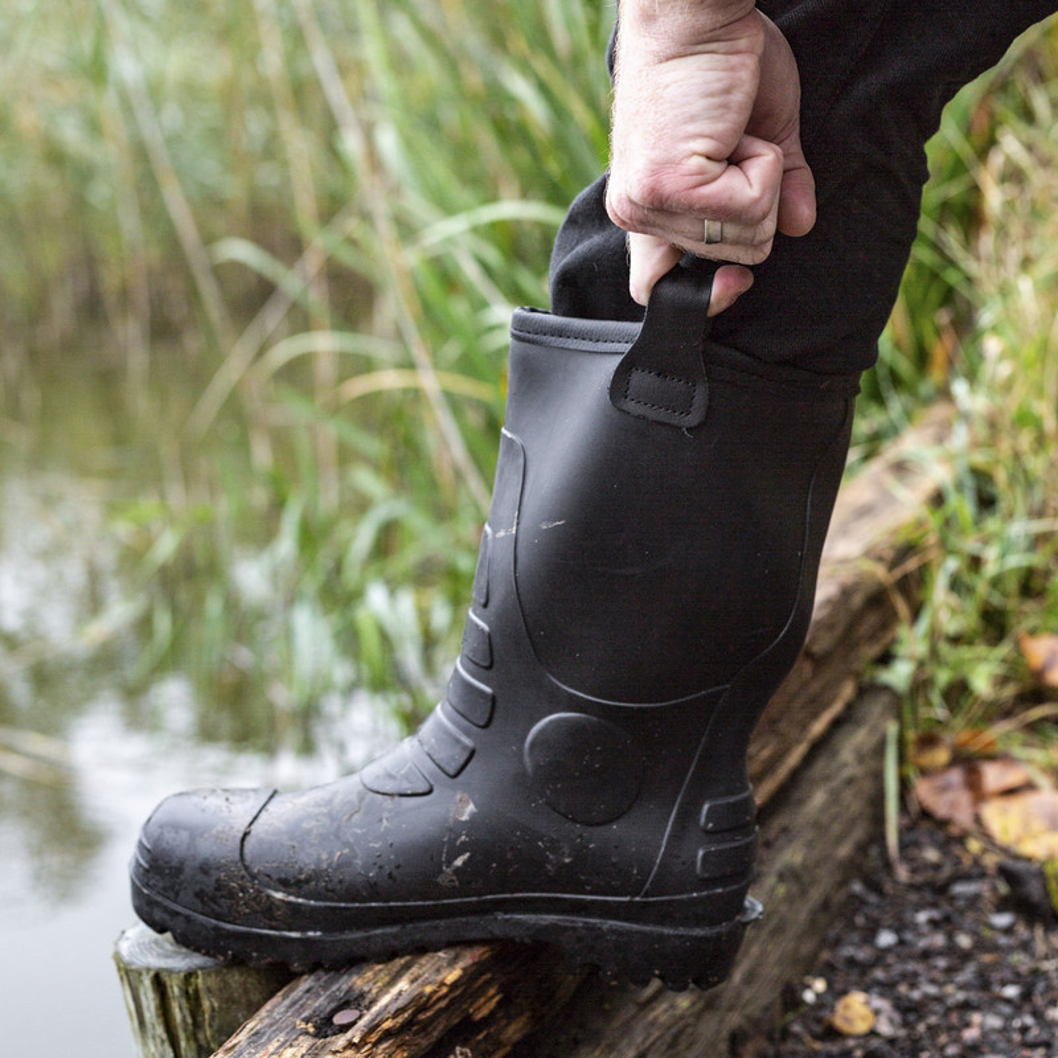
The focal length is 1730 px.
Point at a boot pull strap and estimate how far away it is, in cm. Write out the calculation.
Location: (668, 353)
Endpoints: (652, 419), (689, 269)
Size in pixels = sqrt((689 - 652)^2 + (419 - 269)^2) = 154 px
True size ≈ 6.9 cm
Distance = focal length * true size / size in pixels = 1730 * 6.9 / 154 = 77.5 cm
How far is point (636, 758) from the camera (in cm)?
83.2
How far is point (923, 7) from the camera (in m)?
0.72
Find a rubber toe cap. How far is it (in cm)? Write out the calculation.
Location: (195, 854)
Endpoints: (147, 922), (240, 790)
Size in pixels = sqrt((240 - 147)^2 + (922 - 790)^2) = 161 px
True size ≈ 8.0 cm
Distance = focal length * true size / size in pixels = 1730 * 8.0 / 161 = 86.0 cm
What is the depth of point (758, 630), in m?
0.82
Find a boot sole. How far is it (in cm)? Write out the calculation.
Location: (434, 934)
Endpoints: (138, 913), (735, 950)
Size in pixels = sqrt((735 - 138)^2 + (950 - 913)^2) = 598 px
True size ≈ 29.2 cm
Distance = focal length * true size / size in pixels = 1730 * 29.2 / 598 = 84.5 cm
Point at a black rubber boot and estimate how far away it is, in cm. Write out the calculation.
Location: (566, 683)
Endpoints: (339, 963), (799, 376)
Size in pixels = sqrt((799 - 339)^2 + (963 - 376)^2) = 746 px
True size ≈ 35.9 cm
Distance = focal length * true size / size in pixels = 1730 * 35.9 / 746 = 83.3 cm
